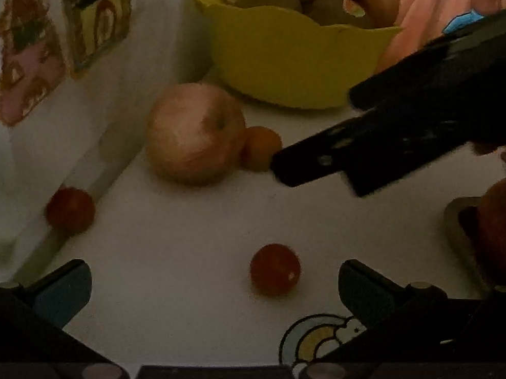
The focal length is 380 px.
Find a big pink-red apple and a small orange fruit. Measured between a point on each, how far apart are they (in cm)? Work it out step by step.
Big pink-red apple: at (193, 133), depth ≈ 22.3 cm
Small orange fruit: at (261, 147), depth ≈ 26.3 cm
Difference in the image plane ≈ 4.5 cm
Depth difference = 26.3 - 22.3 = 4.0 cm
Total distance = sqrt(difference in the image plane^2 + depth difference^2) = sqrt(4.5^2 + 4.0^2) = 6.0 cm
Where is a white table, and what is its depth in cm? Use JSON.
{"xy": [170, 269], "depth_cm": 19.0}
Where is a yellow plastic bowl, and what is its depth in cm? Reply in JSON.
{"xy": [292, 58], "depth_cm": 30.7}
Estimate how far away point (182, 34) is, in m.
0.345
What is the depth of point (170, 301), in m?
0.173
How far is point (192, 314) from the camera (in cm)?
16.7
